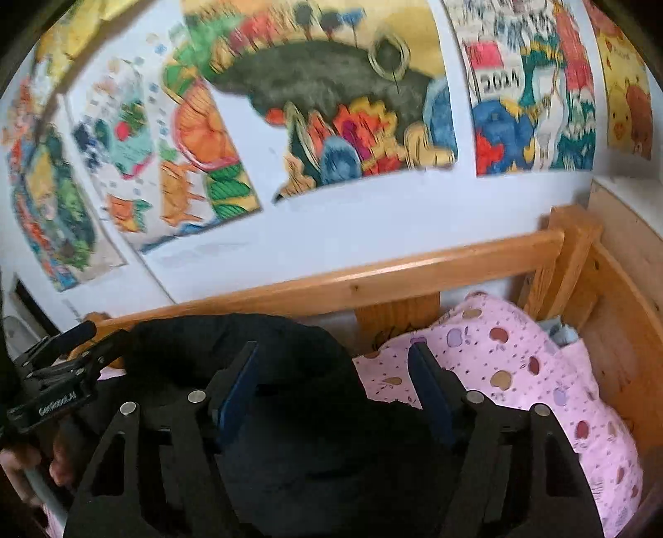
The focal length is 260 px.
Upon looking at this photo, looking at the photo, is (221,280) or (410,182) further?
(221,280)

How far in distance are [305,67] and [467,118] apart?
0.651 ft

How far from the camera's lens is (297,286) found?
0.33 m

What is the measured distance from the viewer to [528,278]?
0.31 meters

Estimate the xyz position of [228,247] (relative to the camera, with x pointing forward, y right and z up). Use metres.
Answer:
(0.367, -0.159, 0.049)

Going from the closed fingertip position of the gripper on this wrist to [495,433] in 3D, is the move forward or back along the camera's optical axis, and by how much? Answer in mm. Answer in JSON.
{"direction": "back", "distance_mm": 77}

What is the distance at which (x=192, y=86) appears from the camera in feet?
0.70

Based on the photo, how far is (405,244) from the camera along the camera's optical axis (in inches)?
13.83

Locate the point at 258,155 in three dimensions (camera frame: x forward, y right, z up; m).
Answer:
(0.282, -0.092, 0.153)

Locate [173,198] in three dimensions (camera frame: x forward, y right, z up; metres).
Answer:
(0.314, -0.236, 0.120)

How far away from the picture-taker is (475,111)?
22.5 cm

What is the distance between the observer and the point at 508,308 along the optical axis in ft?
0.68

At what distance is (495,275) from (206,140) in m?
0.42

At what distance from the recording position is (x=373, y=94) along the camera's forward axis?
0.23 m

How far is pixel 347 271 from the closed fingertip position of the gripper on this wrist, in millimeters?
193

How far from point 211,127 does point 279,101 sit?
9.3 centimetres

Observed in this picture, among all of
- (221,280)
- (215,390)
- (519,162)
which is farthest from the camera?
(221,280)

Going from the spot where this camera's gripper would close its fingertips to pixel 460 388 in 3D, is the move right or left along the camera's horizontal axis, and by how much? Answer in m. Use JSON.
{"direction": "right", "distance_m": 0.043}

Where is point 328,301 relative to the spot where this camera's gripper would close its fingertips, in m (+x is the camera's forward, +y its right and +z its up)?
(0.204, -0.007, 0.008)

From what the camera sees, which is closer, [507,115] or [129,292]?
[507,115]

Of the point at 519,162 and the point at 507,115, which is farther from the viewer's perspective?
the point at 519,162

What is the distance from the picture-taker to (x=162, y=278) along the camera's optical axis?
0.41 m

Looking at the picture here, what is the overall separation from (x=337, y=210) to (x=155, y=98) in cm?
31.0

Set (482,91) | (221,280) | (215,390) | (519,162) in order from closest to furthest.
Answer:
1. (215,390)
2. (482,91)
3. (519,162)
4. (221,280)

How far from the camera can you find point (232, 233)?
35.2 cm

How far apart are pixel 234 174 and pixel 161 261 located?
0.23m

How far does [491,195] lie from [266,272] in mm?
357
